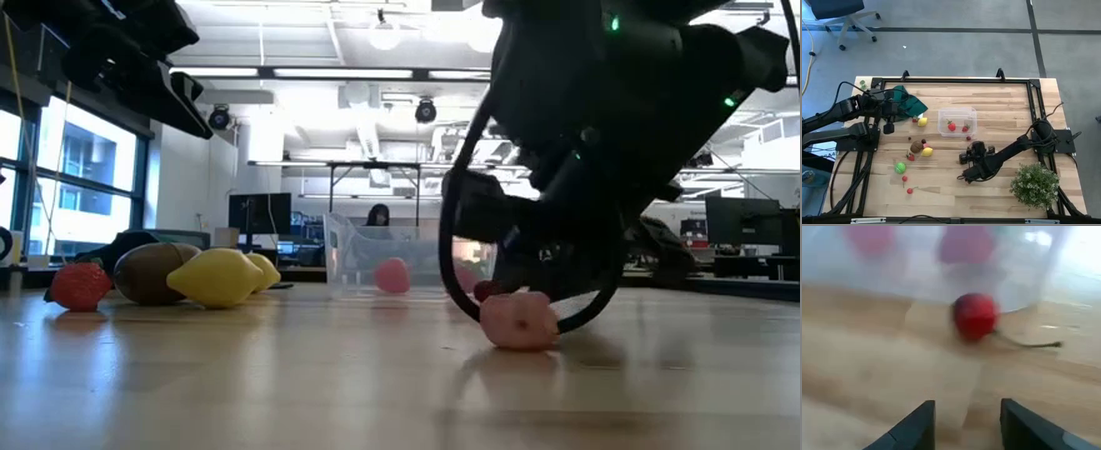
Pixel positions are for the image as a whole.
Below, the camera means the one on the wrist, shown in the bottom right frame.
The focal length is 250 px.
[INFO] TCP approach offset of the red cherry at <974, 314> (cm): 3.2
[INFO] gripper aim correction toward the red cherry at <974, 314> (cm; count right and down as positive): [0.4, -3.6]
